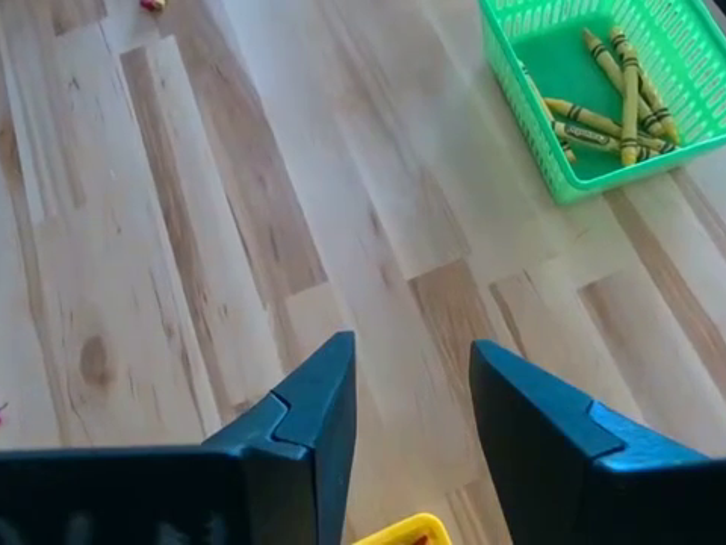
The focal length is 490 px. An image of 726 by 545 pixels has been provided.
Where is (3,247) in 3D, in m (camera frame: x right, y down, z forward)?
(-0.243, -0.017, 0.338)

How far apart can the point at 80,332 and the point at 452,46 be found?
0.31m

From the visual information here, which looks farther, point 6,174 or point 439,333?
point 6,174

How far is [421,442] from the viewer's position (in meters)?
0.27

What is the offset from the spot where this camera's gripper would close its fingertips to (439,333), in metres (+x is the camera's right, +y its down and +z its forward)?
(0.031, 0.017, 0.180)

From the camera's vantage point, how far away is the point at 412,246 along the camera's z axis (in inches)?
12.05

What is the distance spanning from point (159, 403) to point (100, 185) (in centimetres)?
15.8

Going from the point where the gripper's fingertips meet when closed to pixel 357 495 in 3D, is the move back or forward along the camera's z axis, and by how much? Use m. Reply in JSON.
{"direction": "forward", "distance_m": 0.160}

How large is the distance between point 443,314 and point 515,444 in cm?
21.2

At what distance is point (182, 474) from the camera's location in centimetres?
3.7

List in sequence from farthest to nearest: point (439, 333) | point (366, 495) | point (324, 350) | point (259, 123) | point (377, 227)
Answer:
point (259, 123)
point (377, 227)
point (439, 333)
point (366, 495)
point (324, 350)

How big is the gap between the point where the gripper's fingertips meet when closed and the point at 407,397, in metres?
0.18

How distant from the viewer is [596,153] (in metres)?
0.30

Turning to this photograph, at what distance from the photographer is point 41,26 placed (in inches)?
15.47

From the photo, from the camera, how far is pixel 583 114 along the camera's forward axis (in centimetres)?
30.7

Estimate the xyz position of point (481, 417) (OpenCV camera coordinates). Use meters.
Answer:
(0.024, 0.029, 0.097)

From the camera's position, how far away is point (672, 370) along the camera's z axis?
26.7cm

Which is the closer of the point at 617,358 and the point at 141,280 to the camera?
the point at 617,358

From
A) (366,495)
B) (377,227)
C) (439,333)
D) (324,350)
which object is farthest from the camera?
(377,227)

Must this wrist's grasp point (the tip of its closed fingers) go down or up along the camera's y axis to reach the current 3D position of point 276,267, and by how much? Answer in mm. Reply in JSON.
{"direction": "up", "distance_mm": 22}

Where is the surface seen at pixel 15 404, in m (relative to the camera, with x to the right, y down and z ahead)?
(-0.212, 0.081, 0.305)

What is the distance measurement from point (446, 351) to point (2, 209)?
0.32m

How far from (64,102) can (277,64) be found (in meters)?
0.16

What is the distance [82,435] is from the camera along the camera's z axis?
0.969ft

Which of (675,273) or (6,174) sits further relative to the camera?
(6,174)

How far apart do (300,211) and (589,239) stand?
18.2 centimetres

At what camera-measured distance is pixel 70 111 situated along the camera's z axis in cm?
36.6
